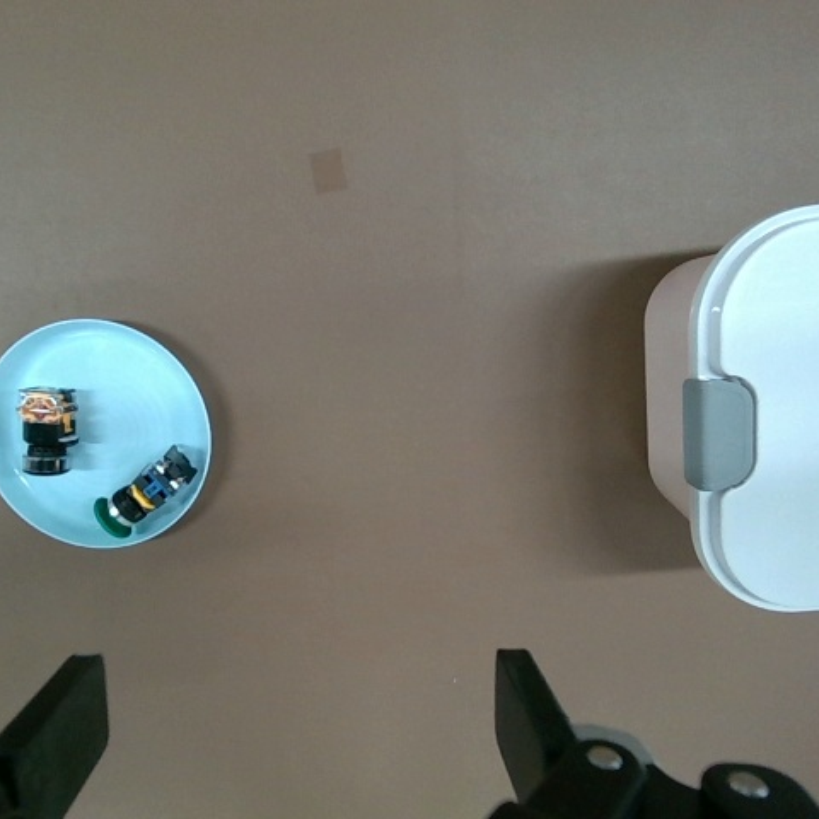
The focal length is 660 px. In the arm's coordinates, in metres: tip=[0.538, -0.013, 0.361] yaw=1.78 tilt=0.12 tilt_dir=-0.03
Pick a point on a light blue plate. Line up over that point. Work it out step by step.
Light blue plate: pixel (142, 405)
Spot straight below the gripper: (346, 401)
Error right in the image ≈ -0.162 m
Error up in the image ≈ 0.001 m
Image right, in the arm's axes = (cos(yaw), sin(yaw)) = (cos(1.78), sin(1.78)) = (-0.208, 0.978)
Image up, in the arm's axes = (-sin(yaw), cos(yaw)) = (-0.978, -0.208)
Move = error right × image right + error up × image up = -0.162 × (-0.208, 0.978) + 0.001 × (-0.978, -0.208) = (0.033, -0.159) m
Target = tip + move = (0.538, -0.013) + (0.033, -0.159) = (0.571, -0.172) m
Distance to move = √(0.033² + (-0.159)²) = 0.162 m
Lined up to begin with (within 0.02 m)? 0.162 ≥ 0.02, so no
